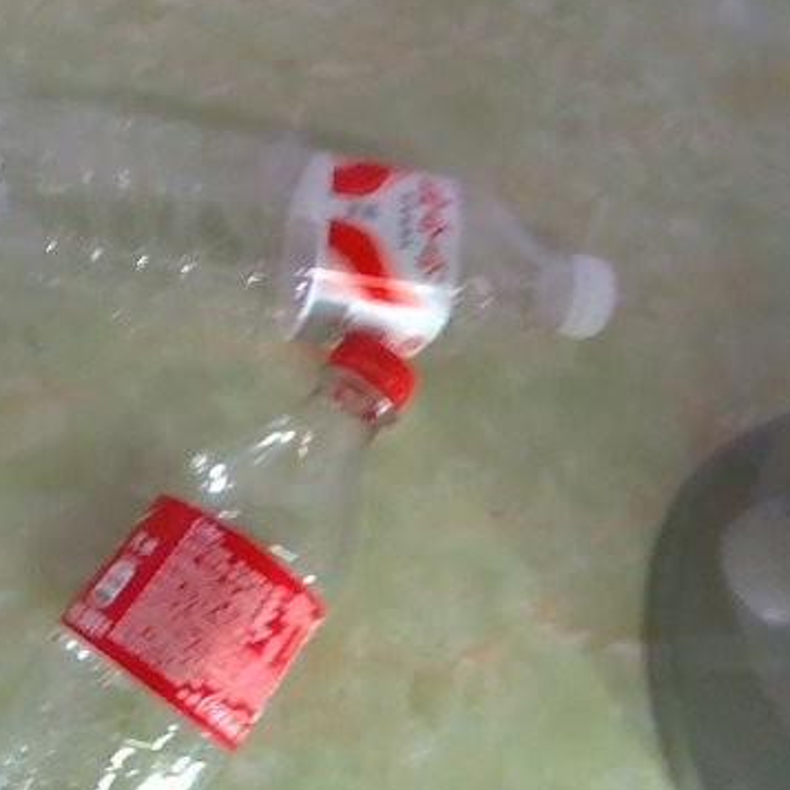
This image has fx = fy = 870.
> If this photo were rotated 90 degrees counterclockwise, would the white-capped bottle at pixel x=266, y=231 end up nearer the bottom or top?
bottom
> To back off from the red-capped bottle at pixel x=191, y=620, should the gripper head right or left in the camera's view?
right
